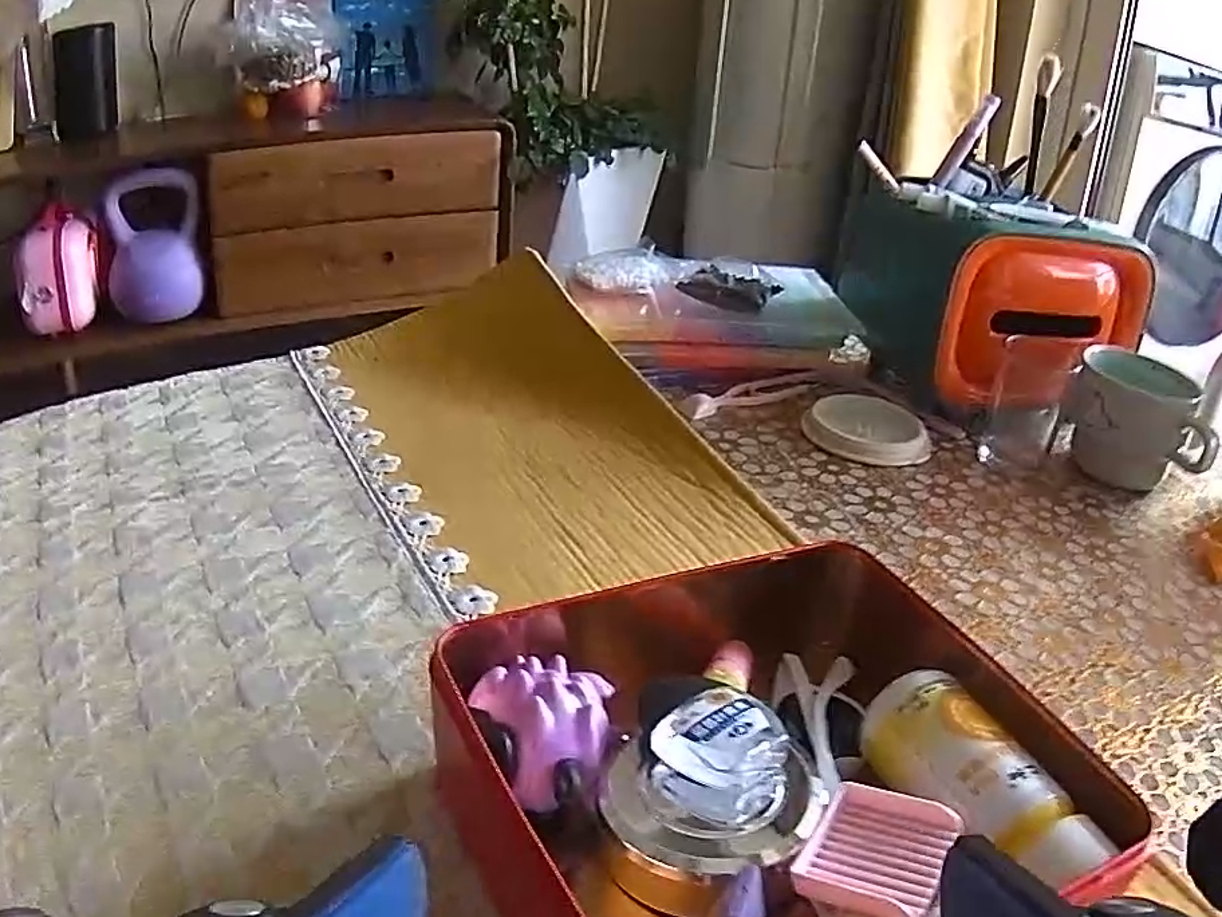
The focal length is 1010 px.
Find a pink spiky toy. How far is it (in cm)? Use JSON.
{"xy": [540, 719], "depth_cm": 31.7}
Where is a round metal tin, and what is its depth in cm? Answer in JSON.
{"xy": [694, 838], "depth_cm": 30.7}
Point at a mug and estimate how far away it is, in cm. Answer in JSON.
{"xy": [1130, 416], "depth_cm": 58.9}
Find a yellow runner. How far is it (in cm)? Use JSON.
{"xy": [547, 456], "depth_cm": 56.7}
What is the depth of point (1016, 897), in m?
0.11
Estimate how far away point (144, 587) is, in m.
0.43
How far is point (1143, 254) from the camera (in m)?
0.62
